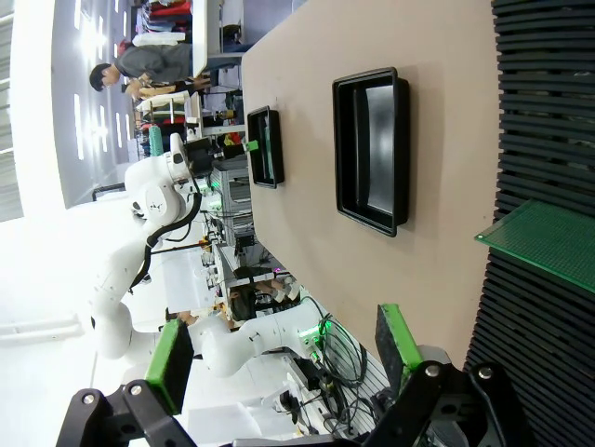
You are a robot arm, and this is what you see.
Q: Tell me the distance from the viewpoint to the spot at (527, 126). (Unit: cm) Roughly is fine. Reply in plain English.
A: 20 centimeters from the camera.
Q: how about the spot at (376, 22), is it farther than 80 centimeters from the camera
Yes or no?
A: no
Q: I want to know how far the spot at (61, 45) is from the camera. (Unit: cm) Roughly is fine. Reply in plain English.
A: Approximately 318 centimeters.
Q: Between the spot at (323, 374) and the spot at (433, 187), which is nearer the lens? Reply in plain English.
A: The spot at (433, 187) is closer to the camera.
